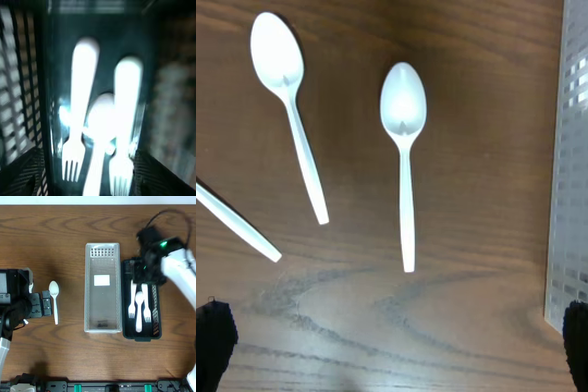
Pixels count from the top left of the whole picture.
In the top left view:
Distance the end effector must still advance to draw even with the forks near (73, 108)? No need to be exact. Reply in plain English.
The forward distance from the fingertips along the gripper's pointing direction to the forks near (73, 108) is 9 cm.
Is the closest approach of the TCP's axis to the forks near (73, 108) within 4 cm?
yes
